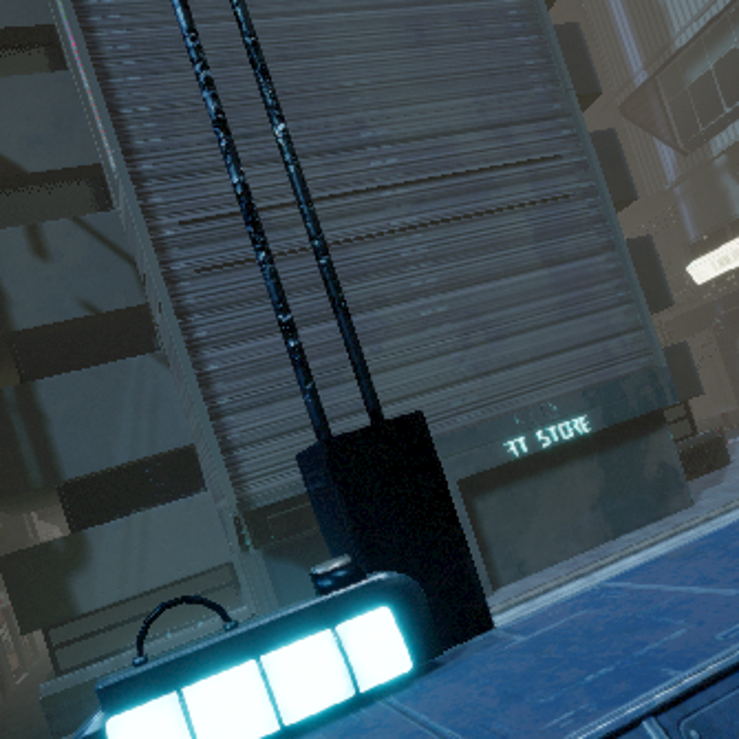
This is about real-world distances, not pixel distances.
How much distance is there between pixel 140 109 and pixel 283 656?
39.0ft

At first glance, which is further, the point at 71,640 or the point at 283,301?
the point at 71,640

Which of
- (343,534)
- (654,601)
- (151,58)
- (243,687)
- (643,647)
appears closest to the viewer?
(643,647)

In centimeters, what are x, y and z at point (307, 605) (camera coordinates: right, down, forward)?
(-23, 88, 252)

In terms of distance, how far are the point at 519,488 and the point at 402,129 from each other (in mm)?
7151

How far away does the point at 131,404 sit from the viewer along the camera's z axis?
557 inches

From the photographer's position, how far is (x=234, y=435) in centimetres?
1162

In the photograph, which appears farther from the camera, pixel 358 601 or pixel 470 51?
pixel 470 51

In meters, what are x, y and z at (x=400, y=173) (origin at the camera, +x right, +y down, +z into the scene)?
(0.60, -3.55, 13.80)

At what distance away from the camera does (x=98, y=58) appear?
1253 cm

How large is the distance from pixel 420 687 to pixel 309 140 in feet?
39.8

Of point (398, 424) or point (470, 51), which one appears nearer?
point (398, 424)

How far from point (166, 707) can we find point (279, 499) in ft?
30.8

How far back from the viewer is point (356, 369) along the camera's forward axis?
3.86 m

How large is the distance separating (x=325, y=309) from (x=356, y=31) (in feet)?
18.0

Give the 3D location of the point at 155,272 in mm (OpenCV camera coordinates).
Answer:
(-3421, -1467, 11756)

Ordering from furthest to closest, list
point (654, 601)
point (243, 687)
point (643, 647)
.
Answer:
point (654, 601)
point (243, 687)
point (643, 647)

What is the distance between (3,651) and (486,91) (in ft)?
67.8

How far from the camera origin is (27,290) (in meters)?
14.1

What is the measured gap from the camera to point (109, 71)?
12.5 meters

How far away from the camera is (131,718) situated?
2.24 metres

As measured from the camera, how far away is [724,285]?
3553cm

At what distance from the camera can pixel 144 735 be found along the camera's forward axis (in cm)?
222
